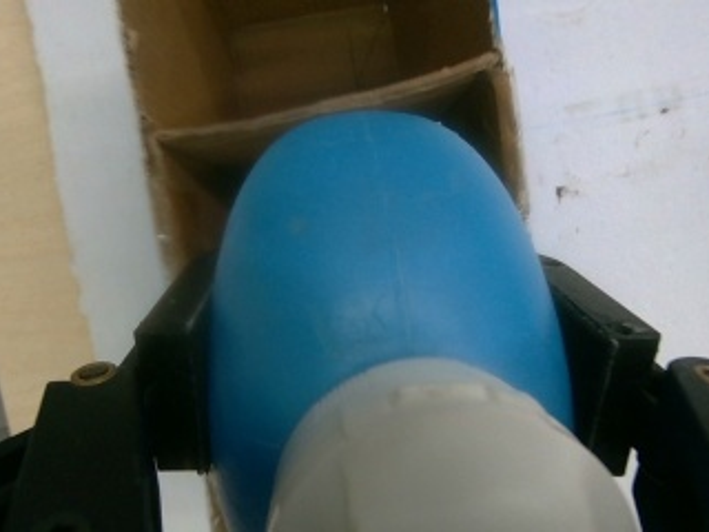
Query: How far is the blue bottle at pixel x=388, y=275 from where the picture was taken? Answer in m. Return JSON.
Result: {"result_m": 0.074}
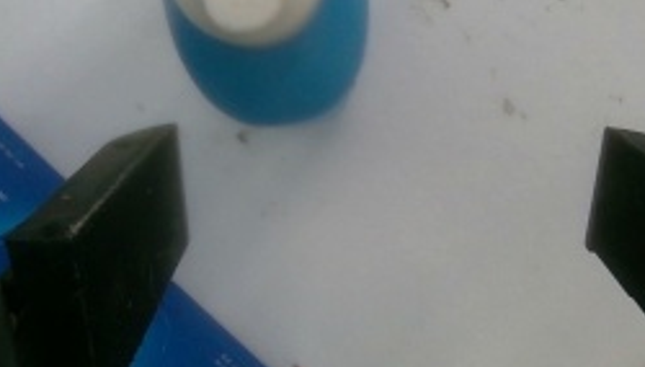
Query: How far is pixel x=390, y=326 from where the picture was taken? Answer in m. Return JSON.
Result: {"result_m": 0.318}
